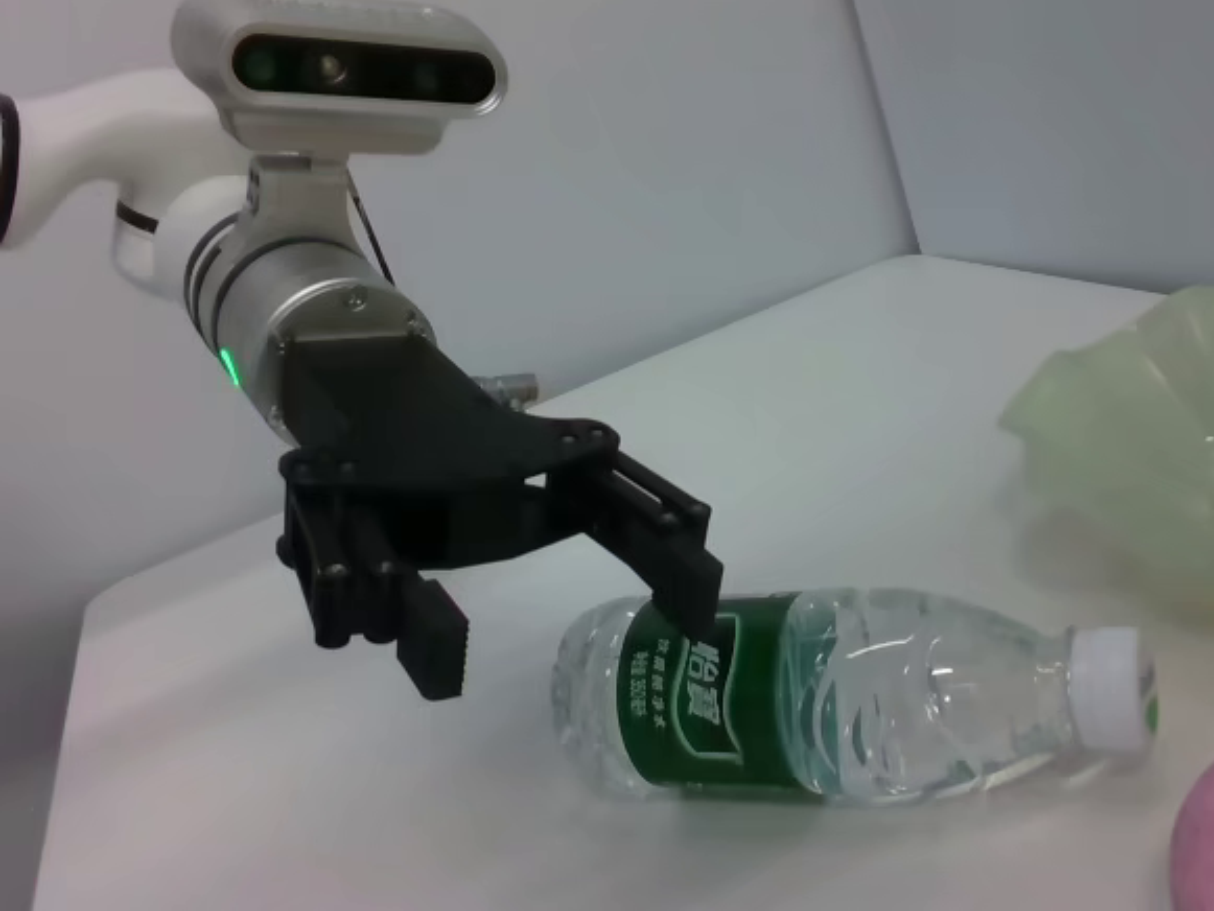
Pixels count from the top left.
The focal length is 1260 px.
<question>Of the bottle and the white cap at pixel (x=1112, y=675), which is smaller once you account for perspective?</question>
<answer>The white cap.</answer>
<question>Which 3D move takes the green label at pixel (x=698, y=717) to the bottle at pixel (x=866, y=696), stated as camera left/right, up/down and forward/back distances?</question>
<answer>Right: 4.6 cm, up: 1.0 cm, back: 1.6 cm.</answer>
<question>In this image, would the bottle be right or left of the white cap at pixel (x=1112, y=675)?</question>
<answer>Left.</answer>
